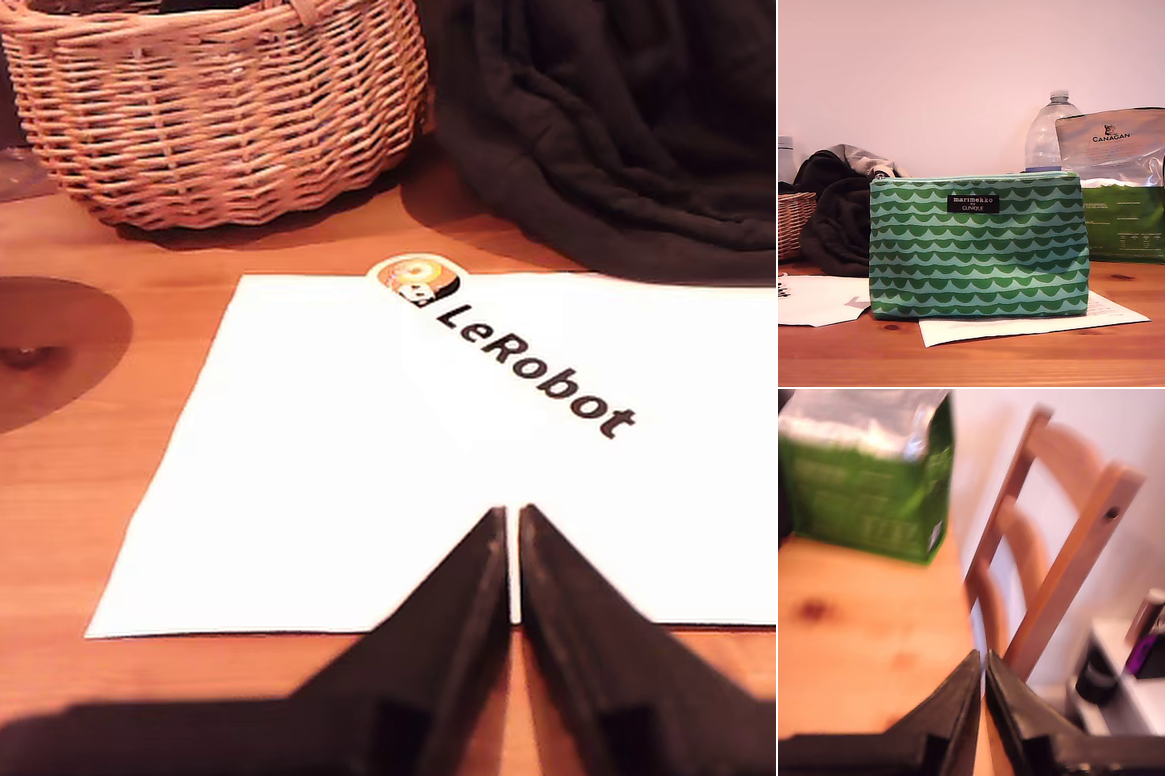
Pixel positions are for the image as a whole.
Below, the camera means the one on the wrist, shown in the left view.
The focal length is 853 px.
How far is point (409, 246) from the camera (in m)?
0.455
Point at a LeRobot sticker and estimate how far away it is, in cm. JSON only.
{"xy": [419, 281], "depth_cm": 42.6}
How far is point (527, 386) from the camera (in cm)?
35.6
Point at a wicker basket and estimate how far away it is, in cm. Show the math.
Pixel: (216, 70)
Opposite edges: (15, 90), (415, 7)
Size in pixels = sqrt((415 - 15)**2 + (90 - 7)**2) = 409 px
Actual size ~ 21.0 cm
Distance from the camera = focal length * actual size / size in pixels = 853 * 21.0 / 409 = 43.8 cm
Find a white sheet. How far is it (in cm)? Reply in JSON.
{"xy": [546, 449], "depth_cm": 32.6}
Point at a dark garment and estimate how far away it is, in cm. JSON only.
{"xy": [659, 89], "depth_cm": 46.6}
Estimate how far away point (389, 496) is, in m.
0.309
